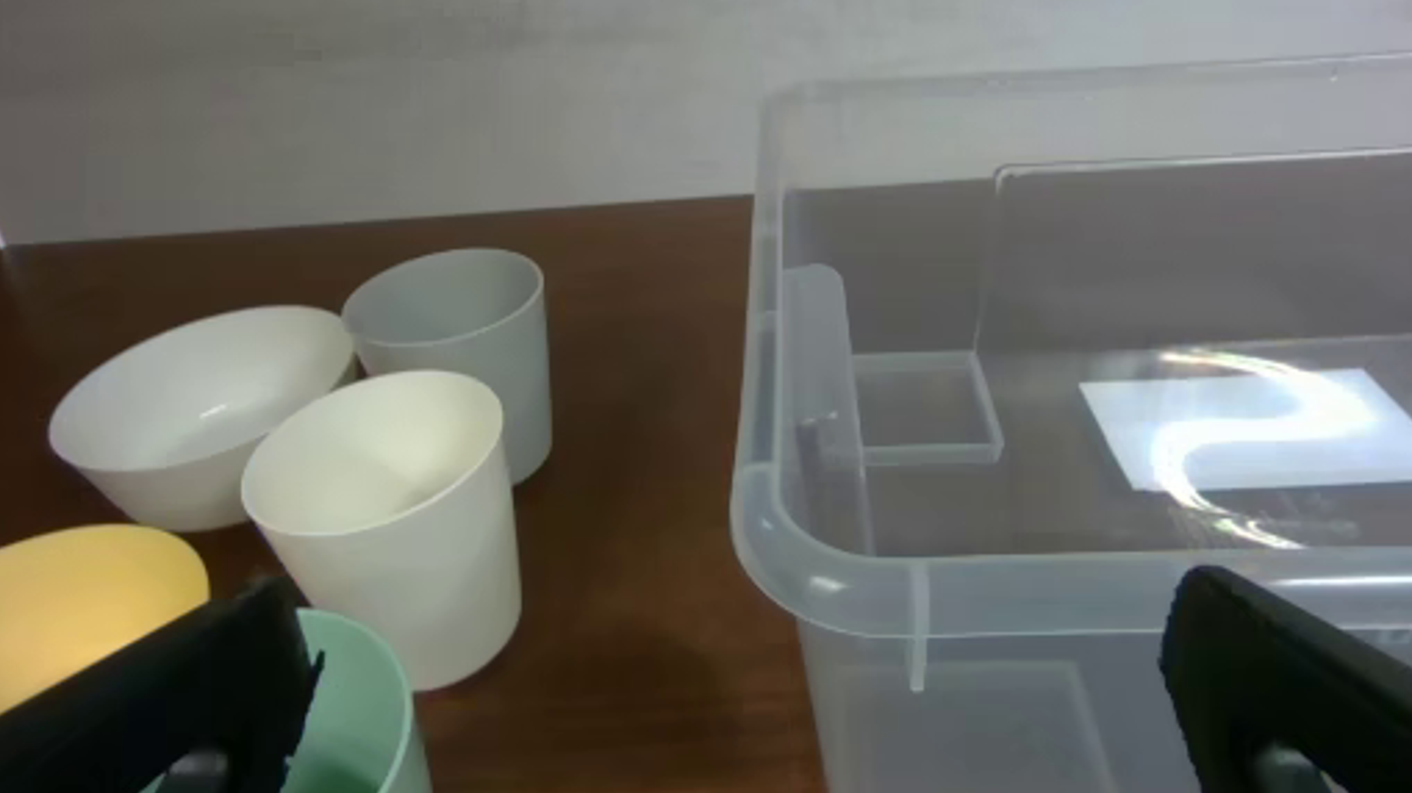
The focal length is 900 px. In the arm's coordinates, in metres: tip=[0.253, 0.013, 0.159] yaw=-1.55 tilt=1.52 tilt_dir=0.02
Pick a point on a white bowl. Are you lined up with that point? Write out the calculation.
White bowl: at (167, 414)
Spot straight below the gripper: below the picture
Error right in the picture ≈ -0.271 m
Error up in the picture ≈ 0.261 m
Picture right, in the arm's axes = (cos(yaw), sin(yaw)) = (cos(-1.55), sin(-1.55)) = (0.021, -1.000)
Picture up, in the arm's axes = (-sin(yaw), cos(yaw)) = (1.000, 0.021)
Move = error right × picture right + error up × picture up = -0.271 × (0.021, -1.000) + 0.261 × (1.000, 0.021) = (0.255, 0.276) m
Goal = tip + move = (0.253, 0.013) + (0.255, 0.276) = (0.508, 0.289) m
Distance to move = √(0.255² + 0.276²) = 0.376 m
Lined up (within 0.02 m)? 0.376 ≥ 0.02, so no
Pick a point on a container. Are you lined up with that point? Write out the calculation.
Container: at (1122, 367)
Spot straight below the gripper: below the picture
Error right in the picture ≈ 0.162 m
Error up in the picture ≈ 0.279 m
Picture right, in the arm's axes = (cos(yaw), sin(yaw)) = (cos(-1.55), sin(-1.55)) = (0.021, -1.000)
Picture up, in the arm's axes = (-sin(yaw), cos(yaw)) = (1.000, 0.021)
Move = error right × picture right + error up × picture up = 0.162 × (0.021, -1.000) + 0.279 × (1.000, 0.021) = (0.282, -0.156) m
Goal = tip + move = (0.253, 0.013) + (0.282, -0.156) = (0.535, -0.143) m
Distance to move = √(0.282² + (-0.156)²) = 0.322 m
Lined up (within 0.02 m)? 0.322 ≥ 0.02, so no
